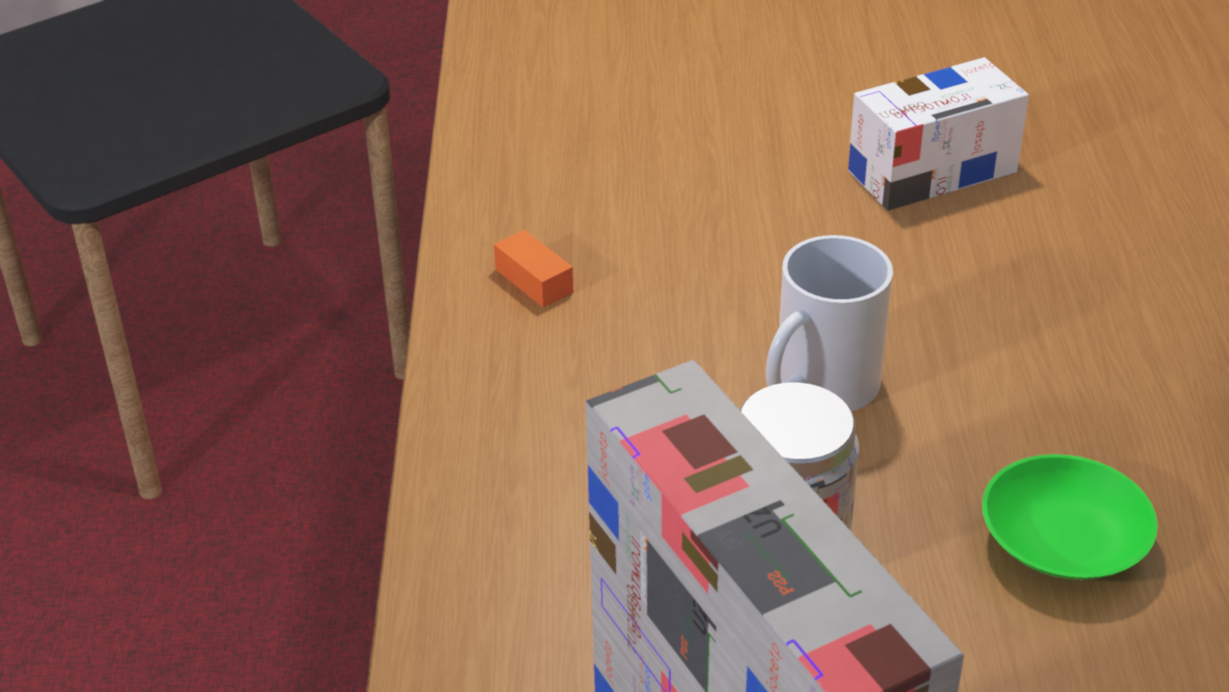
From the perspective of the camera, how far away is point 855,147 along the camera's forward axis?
1480 millimetres

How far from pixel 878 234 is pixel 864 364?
21.0 cm

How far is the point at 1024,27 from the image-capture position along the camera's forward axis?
5.496ft

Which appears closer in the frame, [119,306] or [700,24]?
[700,24]

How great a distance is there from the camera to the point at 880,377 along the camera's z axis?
128.6cm

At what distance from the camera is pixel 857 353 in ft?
4.087

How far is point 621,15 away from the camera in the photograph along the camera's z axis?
67.01 inches

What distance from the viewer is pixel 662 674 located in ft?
2.755

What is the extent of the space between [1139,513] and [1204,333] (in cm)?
22.1

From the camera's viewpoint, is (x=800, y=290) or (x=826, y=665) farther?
(x=800, y=290)

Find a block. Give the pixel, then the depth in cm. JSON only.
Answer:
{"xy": [534, 268], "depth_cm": 137.0}

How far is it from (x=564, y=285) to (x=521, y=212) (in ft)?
0.377

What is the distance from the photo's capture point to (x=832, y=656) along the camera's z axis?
0.697 meters

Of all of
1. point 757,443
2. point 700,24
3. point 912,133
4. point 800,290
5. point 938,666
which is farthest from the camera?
point 700,24

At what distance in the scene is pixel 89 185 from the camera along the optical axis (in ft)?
6.770

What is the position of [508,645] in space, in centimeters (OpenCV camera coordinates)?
(-6.5, 18.3, 112.2)

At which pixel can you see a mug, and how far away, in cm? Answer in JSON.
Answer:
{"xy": [833, 327], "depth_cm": 122.8}

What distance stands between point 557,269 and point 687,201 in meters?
0.158

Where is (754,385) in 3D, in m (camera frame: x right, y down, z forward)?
(0.100, 0.028, 1.303)
